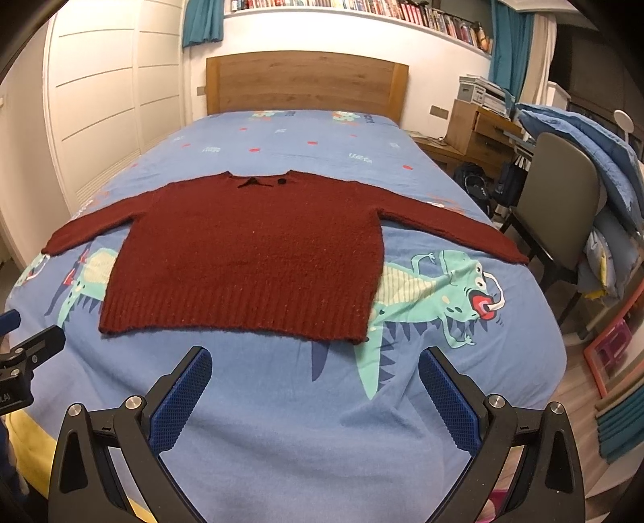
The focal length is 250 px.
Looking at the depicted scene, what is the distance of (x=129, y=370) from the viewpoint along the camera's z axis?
0.221 m

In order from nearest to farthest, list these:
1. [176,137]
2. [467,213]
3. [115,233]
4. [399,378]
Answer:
[399,378] → [115,233] → [467,213] → [176,137]

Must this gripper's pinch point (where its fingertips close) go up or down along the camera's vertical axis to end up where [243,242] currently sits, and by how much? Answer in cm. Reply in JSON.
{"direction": "up", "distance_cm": 8.9}

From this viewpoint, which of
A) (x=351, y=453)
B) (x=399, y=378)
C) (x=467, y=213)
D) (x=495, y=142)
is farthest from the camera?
(x=495, y=142)

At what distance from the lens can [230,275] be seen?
1.135ft

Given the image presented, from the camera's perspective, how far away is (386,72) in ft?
4.293

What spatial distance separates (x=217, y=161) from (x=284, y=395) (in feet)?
2.327

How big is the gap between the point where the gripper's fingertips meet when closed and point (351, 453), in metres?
0.162

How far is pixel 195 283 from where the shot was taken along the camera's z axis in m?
0.329

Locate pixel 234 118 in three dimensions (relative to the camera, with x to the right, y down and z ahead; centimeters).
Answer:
(-51.0, -95.6, 125.6)

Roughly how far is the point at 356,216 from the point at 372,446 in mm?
382

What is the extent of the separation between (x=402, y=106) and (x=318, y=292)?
1.841 meters

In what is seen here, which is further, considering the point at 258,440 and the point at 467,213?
the point at 467,213

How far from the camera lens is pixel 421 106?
149.4 cm

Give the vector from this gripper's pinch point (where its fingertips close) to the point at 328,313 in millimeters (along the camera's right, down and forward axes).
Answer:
(13, 13, 185)

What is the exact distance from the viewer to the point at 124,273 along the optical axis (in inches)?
12.74

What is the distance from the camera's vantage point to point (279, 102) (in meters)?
1.519

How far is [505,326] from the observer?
0.319 m

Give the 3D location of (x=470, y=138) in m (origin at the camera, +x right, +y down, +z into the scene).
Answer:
(1.065, -0.945, 1.296)

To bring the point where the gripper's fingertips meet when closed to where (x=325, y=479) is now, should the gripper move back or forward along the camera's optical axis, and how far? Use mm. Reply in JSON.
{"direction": "forward", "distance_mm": 50}

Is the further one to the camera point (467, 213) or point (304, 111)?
point (304, 111)

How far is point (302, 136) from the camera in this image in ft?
3.083

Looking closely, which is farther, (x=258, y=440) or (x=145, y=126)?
(x=145, y=126)

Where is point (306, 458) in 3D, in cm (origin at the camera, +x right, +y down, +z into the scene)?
(-1.1, 18.0, 19.6)

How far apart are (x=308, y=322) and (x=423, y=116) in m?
2.002

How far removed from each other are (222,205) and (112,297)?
27.8cm

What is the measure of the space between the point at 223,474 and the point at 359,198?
51.8 centimetres
